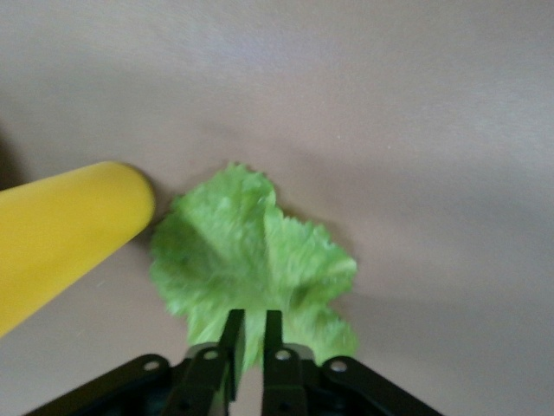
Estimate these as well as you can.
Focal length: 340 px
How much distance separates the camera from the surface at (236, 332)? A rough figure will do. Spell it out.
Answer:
fourteen centimetres
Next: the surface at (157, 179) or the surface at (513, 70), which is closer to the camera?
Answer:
the surface at (513, 70)
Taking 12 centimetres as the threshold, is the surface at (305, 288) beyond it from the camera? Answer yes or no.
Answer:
yes
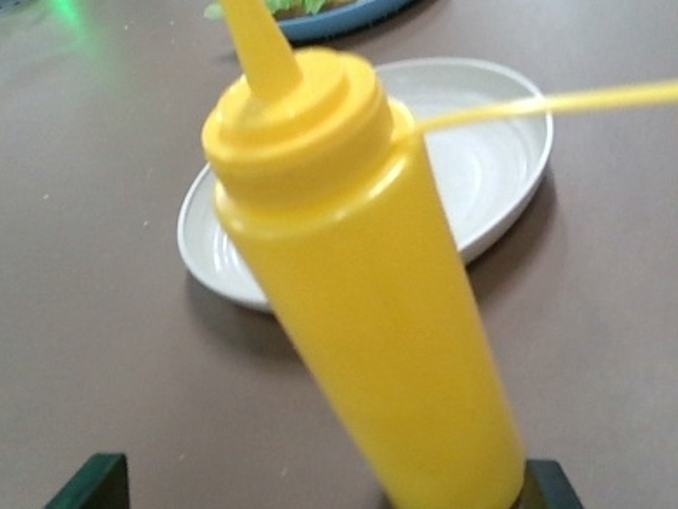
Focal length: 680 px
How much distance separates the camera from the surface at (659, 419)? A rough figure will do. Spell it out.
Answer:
twenty-one centimetres
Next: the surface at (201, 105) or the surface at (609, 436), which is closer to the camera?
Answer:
the surface at (609, 436)
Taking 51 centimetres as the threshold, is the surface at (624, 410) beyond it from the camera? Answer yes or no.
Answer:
no
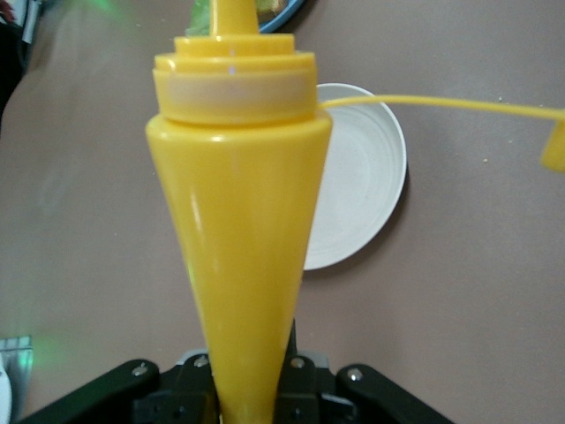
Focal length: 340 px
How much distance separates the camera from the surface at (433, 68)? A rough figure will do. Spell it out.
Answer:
thirty-three centimetres
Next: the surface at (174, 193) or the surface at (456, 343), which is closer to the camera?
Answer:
the surface at (174, 193)
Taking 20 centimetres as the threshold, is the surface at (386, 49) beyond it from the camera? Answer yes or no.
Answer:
yes
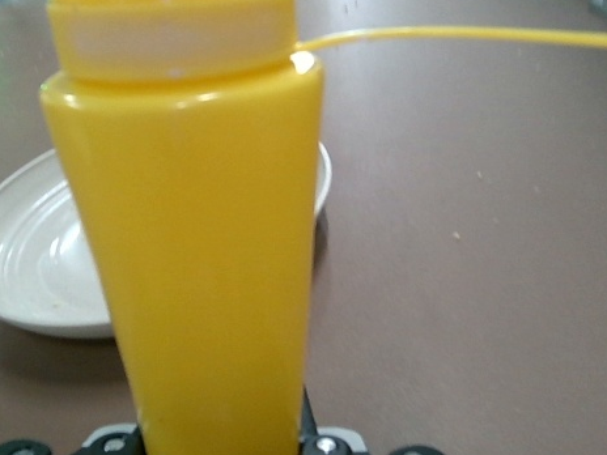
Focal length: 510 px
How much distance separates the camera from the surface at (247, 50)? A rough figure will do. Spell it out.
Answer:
six centimetres
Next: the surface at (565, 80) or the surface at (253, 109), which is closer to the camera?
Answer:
the surface at (253, 109)
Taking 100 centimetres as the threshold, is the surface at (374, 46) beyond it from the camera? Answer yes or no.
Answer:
no
